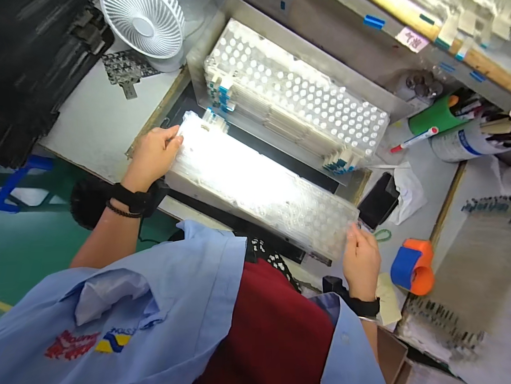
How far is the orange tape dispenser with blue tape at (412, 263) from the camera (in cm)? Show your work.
Edge pixels: (414, 238), (415, 295)
Actual size ≈ 15.2 cm
Size in the image = sqrt((415 - 414)^2 + (295 - 238)^2) = 57 px
Focal length ≈ 210 px
Distance from the camera = focal length * actual size / size in the image = 210 * 15.2 / 57 = 56.0 cm
